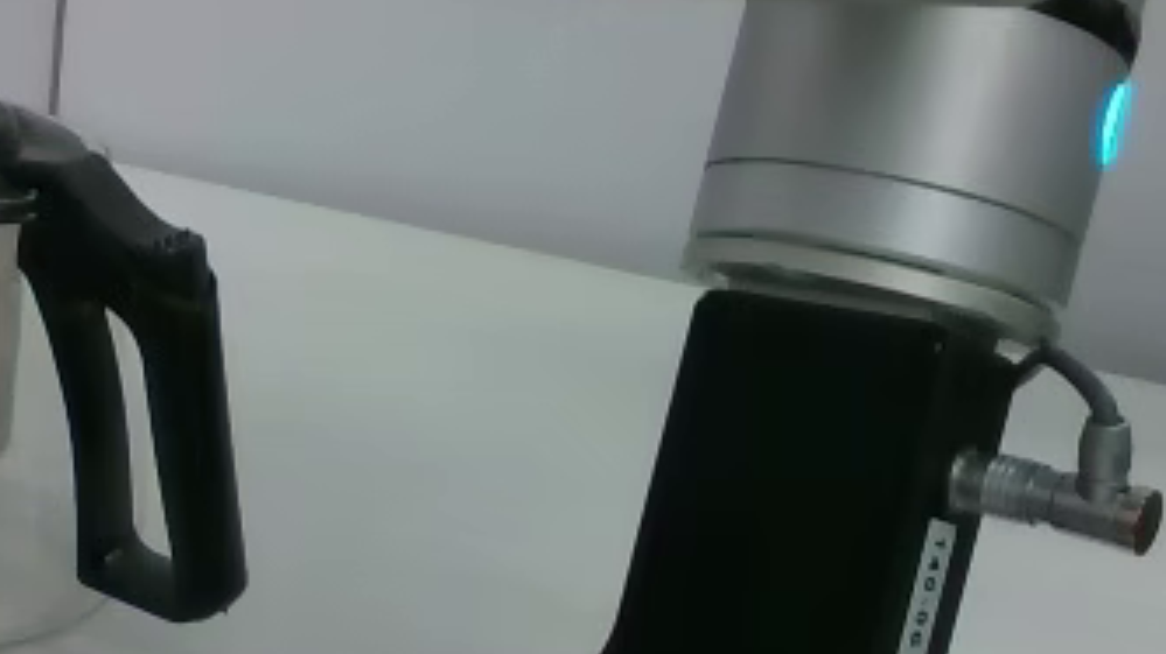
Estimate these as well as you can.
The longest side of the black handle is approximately 4.4 in.
